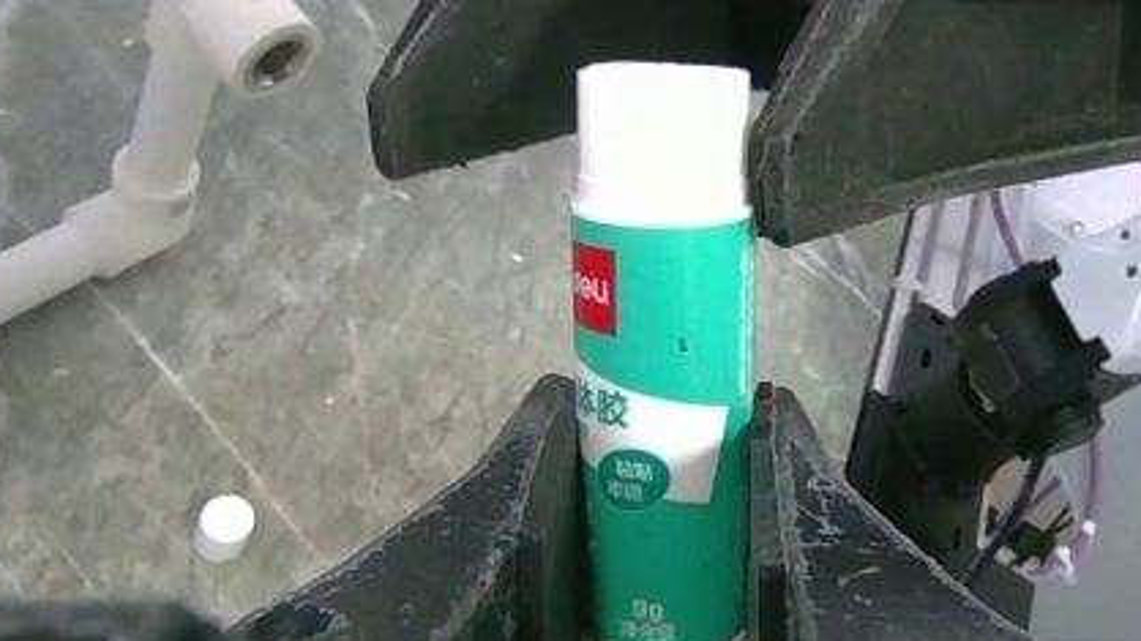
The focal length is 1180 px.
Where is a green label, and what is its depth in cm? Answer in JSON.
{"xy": [661, 282], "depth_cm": 11.5}
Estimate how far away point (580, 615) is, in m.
0.078
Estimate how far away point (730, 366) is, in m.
0.120
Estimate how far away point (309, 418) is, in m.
0.521
